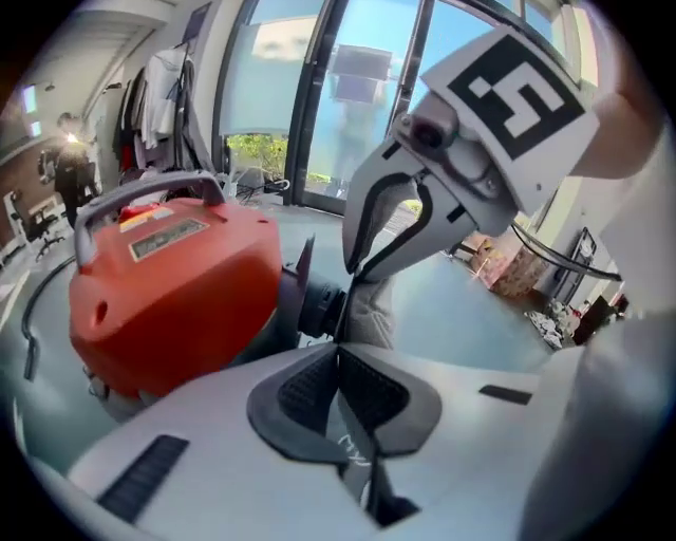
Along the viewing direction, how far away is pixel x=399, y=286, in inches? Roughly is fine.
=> 32 in.
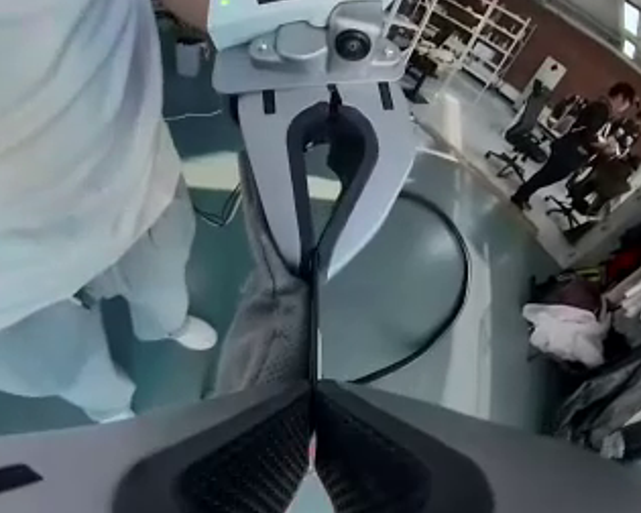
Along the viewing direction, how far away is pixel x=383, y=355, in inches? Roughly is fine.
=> 50 in.
